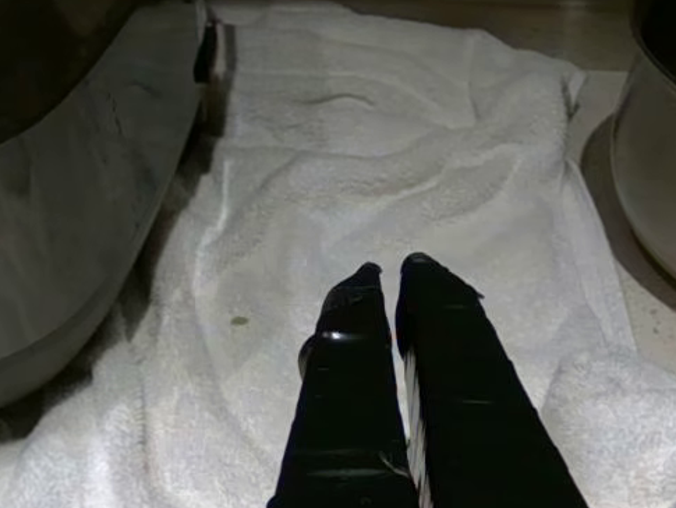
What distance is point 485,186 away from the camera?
1.700 ft

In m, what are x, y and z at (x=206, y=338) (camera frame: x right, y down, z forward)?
(-0.062, 0.040, 0.417)

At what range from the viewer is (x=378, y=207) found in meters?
0.50

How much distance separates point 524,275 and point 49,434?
24.4 cm

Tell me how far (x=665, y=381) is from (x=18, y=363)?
0.25 meters

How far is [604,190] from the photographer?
51.9cm

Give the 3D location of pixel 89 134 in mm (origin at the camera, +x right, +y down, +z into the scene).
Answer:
(-93, -43, 339)

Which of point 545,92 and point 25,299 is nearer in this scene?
point 25,299

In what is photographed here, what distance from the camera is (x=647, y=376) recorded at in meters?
0.36

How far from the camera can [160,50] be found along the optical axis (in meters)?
0.41

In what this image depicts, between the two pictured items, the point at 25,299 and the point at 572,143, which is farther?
the point at 572,143

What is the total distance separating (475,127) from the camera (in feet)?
1.79

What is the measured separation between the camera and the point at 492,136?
0.54 m

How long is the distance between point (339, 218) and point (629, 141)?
0.15 metres

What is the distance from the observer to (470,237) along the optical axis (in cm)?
49.0

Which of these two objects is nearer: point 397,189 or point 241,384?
point 241,384

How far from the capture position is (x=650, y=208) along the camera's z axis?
1.481ft

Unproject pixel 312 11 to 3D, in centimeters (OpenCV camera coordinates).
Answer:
(-1.8, -16.4, 63.5)

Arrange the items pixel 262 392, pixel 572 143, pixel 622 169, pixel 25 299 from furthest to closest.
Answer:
pixel 572 143 → pixel 622 169 → pixel 262 392 → pixel 25 299

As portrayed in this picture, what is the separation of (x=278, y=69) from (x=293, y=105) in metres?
0.04

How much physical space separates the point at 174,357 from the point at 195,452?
0.05m

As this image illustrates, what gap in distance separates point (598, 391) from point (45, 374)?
221mm

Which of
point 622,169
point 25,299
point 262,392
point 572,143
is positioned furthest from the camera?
point 572,143
